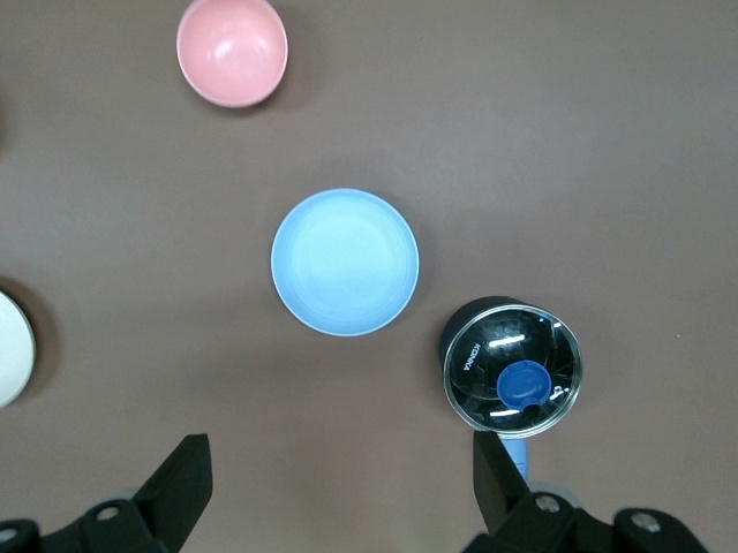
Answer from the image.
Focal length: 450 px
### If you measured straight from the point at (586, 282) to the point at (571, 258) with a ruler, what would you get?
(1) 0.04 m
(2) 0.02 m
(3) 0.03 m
(1) 0.04 m

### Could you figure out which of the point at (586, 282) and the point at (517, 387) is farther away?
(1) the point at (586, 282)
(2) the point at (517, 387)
(1) the point at (586, 282)

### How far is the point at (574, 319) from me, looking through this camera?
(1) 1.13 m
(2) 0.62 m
(2) 0.62 m

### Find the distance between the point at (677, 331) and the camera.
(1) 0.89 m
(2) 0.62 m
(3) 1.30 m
(2) 0.62 m

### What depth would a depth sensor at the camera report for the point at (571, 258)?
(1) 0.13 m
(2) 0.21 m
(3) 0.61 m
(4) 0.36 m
(3) 0.61 m

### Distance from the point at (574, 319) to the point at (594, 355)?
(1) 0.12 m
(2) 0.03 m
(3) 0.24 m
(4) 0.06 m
(4) 0.06 m

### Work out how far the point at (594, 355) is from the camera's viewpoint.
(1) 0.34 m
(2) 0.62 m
(2) 0.62 m

